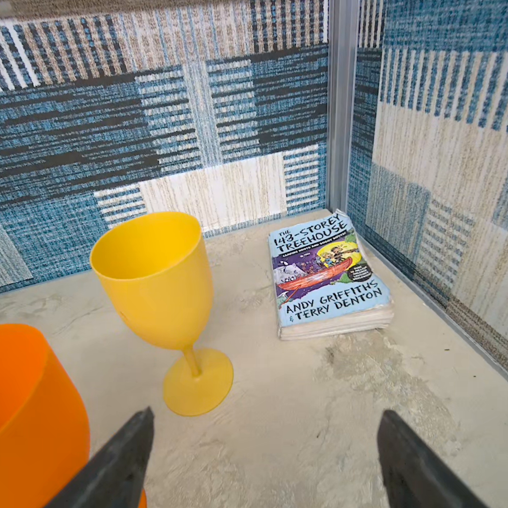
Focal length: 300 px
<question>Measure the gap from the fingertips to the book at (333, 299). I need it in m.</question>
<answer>0.27 metres.</answer>
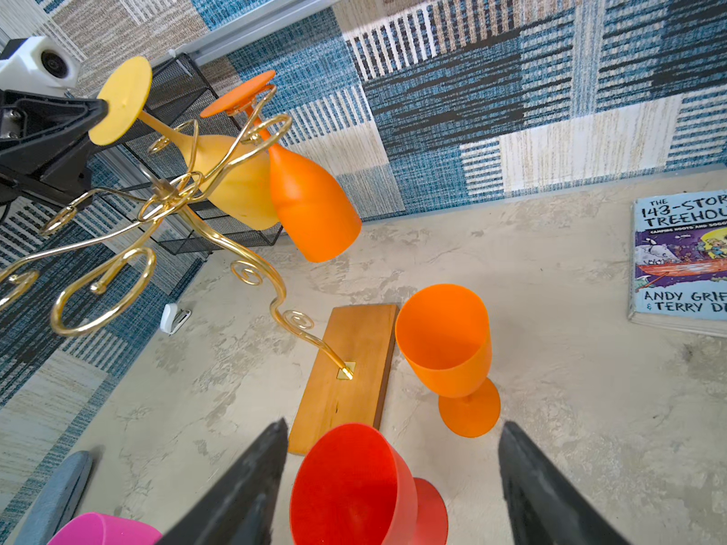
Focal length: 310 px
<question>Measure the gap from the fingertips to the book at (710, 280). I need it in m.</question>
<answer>0.44 metres.</answer>
